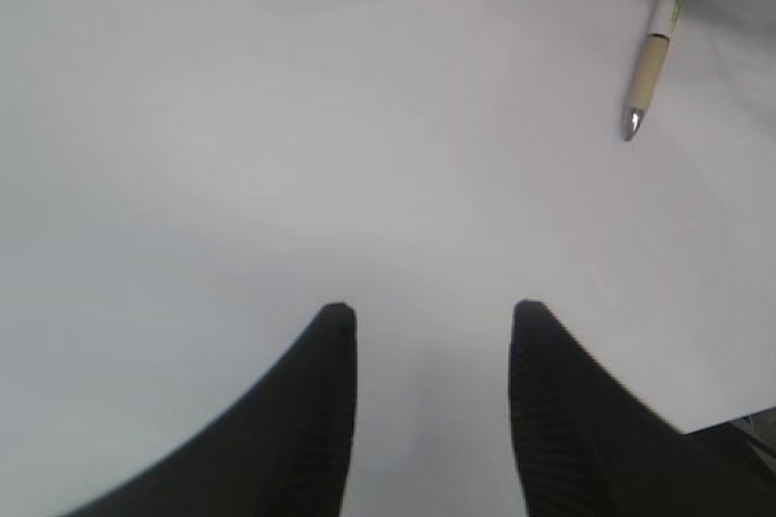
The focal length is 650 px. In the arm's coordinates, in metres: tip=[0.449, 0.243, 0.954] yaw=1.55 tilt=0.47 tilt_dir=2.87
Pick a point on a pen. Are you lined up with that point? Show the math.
Pen: at (651, 62)
Where the gripper would land: (378, 280)
Gap right in the image ~ 0.134 m
Gap up in the image ~ 0.109 m
Image right, in the arm's axes = (cos(yaw), sin(yaw)) = (cos(1.55), sin(1.55)) = (0.021, 1.000)
Image up, in the arm's axes = (-sin(yaw), cos(yaw)) = (-1.000, 0.021)
Move = gap right * image right + gap up * image up = 0.134 * (0.021, 1.000) + 0.109 * (-1.000, 0.021) = (-0.106, 0.136) m
Goal = tip + move = (0.449, 0.243) + (-0.106, 0.136) = (0.343, 0.379) m
Distance to move = sqrt((-0.106)**2 + 0.136**2) = 0.172 m
Lined up (within 0.02 m)? 0.172 >= 0.02, so no
